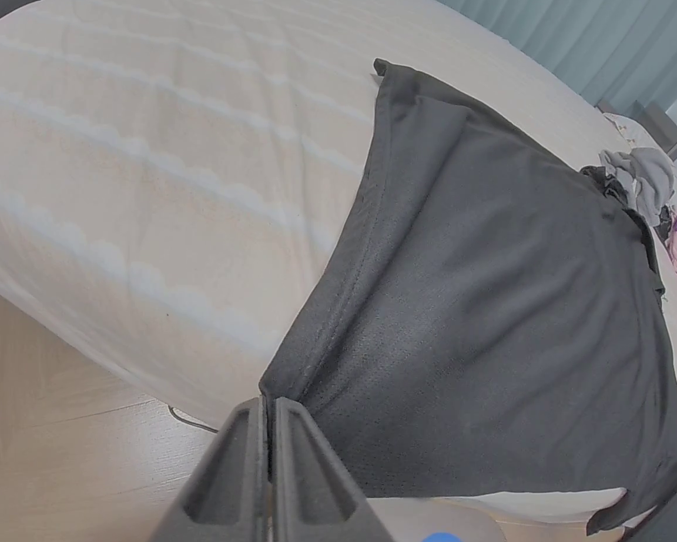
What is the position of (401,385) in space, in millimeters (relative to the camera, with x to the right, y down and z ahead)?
(34, 60, 158)

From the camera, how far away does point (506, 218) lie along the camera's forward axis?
0.828ft

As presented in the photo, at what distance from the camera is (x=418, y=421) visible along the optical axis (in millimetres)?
158

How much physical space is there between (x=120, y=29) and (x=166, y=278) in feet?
1.051

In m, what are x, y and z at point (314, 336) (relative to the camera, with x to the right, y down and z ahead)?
(-0.011, 0.031, 0.142)

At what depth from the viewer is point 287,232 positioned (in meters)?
0.181

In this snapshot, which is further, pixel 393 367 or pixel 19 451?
pixel 19 451

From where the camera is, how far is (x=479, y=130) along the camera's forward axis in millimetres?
313

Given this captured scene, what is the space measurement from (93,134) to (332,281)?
19.4 centimetres

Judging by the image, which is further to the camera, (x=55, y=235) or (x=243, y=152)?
(x=243, y=152)

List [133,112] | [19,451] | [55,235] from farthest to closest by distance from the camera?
[19,451] → [133,112] → [55,235]

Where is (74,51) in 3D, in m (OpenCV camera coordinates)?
(-0.251, -0.221, 0.182)

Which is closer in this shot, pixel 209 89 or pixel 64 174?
pixel 64 174

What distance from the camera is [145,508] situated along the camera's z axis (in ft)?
1.162

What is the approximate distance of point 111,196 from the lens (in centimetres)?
14.7

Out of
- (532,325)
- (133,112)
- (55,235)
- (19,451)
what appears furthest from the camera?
(19,451)

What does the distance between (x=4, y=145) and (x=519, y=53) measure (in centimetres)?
144.9

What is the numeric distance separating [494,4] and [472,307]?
66.76 inches

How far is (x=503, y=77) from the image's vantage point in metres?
0.565

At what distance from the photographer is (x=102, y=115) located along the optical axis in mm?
165

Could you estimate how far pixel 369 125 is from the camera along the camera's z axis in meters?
0.266

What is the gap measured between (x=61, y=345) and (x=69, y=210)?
1.483 feet

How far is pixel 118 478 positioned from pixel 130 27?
0.652 m
